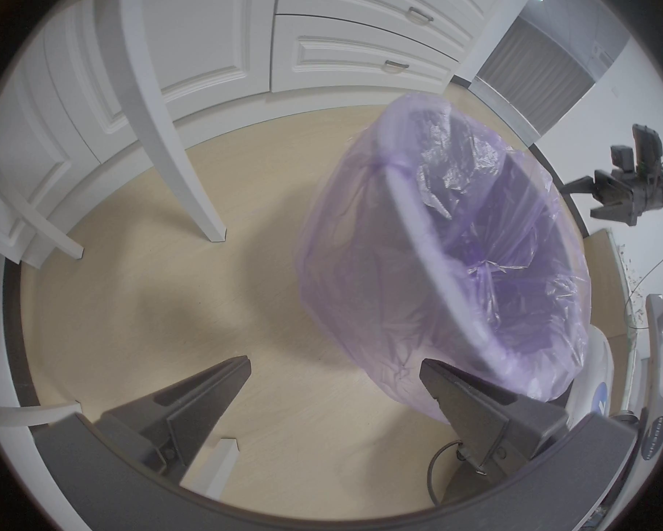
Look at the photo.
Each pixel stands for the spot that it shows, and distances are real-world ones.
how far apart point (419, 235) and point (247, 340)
26.7 cm.
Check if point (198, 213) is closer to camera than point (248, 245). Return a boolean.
True
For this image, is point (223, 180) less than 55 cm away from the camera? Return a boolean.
True
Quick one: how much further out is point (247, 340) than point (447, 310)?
18.7 cm.
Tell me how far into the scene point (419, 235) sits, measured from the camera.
6.5 cm.
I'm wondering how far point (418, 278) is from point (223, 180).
39.9 cm.
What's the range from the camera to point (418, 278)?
6.7 cm.
